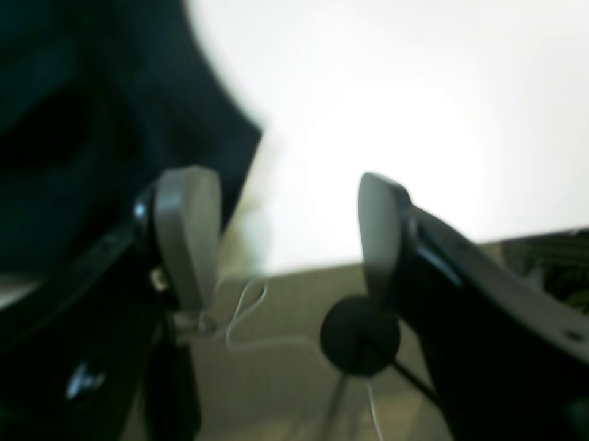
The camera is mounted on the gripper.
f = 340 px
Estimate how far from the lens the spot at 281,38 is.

About 0.162 meters

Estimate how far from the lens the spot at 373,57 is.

About 0.170 meters

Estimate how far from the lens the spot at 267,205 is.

About 0.162 meters

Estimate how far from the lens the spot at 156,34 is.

About 0.153 meters

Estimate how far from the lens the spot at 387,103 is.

About 0.172 meters

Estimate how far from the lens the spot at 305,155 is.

About 0.166 meters

